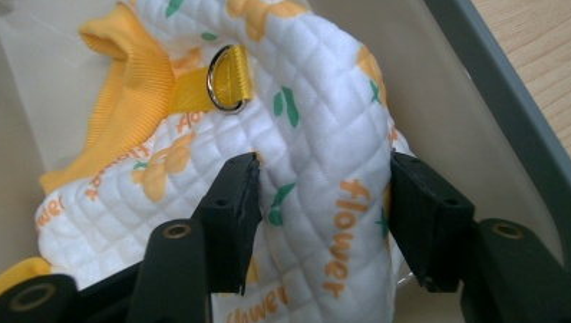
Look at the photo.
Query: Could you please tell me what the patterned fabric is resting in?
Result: A cream bin with a grey rim
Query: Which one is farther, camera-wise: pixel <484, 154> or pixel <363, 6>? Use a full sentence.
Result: Out of pixel <484, 154> and pixel <363, 6>, the one further from the camera is pixel <363, 6>.
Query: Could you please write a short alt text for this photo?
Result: A black gripper closes around a white quilted fabric item with an orange flower print and yellow trim.
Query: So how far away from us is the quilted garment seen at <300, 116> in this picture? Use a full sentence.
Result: The camera sees the quilted garment seen at <300, 116> at a depth of 9.2 centimetres.
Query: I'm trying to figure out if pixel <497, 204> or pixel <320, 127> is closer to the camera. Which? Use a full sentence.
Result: Between pixel <497, 204> and pixel <320, 127>, the lens is nearest to pixel <320, 127>.
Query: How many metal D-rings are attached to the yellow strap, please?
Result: Just one
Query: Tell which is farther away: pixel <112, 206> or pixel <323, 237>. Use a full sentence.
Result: Between pixel <112, 206> and pixel <323, 237>, the object deeper in the scene is pixel <112, 206>.
